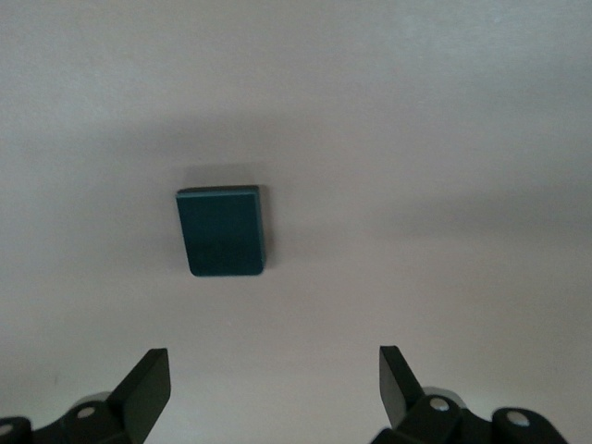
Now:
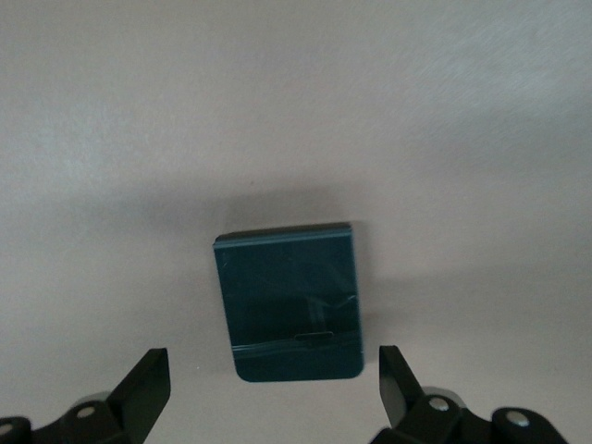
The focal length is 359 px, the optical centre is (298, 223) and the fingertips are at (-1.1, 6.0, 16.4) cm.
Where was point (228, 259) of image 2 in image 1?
[188, 207]
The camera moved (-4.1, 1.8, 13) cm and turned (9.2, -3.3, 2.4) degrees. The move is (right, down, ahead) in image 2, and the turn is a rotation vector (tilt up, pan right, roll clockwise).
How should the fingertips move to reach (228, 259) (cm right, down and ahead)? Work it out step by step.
Match in image 1: (188, 207)
Lens distortion: small
Without the rotation = (188, 207) rotated by (-9.2, 3.3, -2.4) degrees = (210, 269)
Disparity in x = 210 − 228 = -18 px
Pixels from centre = 210 − 298 = -88 px
Depth = (focal length × move right − pixels from centre × move ahead) ÷ disparity = (359 × (-4.1) − (-88) × 13) ÷ (-18) = (-1471.9 − (-1144)) ÷ (-18) = -327.9 ÷ (-18) = 18.2 cm
Right of the camera = (x − centre x) × depth ÷ focal length = (228 − 298) × 18.2 ÷ 359 = -3.5 cm
Down from the camera = (y − centre y) × depth ÷ focal length = (259 − 223) × 18.2 ÷ 359 = 1.8 cm
Offset = (right, down, depth) − fingertips = (-3.5, 1.8, 18.2) − (-1.1, 6.0, 16.4) = (-2.4, -4.2, 1.8) cm
If I closed now, would that point be between the fingertips? no
